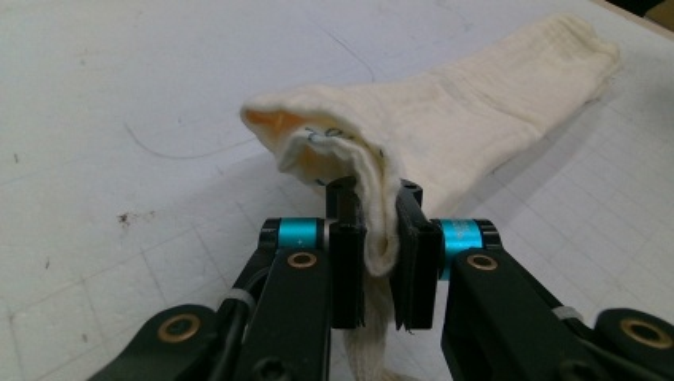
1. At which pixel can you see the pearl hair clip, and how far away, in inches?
not in the image
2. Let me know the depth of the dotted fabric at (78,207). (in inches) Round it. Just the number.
not visible
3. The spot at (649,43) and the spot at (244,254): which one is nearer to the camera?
spot at (244,254)
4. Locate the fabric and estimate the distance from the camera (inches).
(444,135), 7 inches
